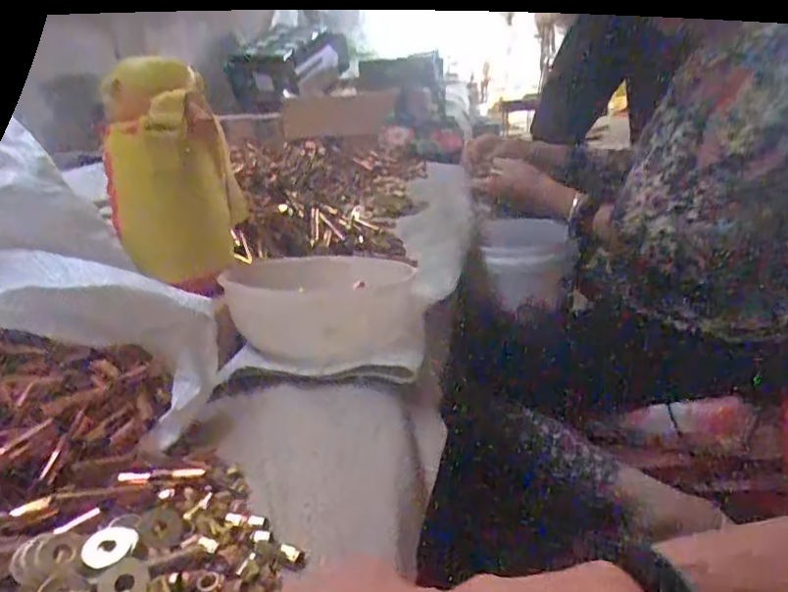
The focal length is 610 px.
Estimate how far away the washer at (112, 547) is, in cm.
28.1
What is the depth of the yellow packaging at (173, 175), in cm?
47.4
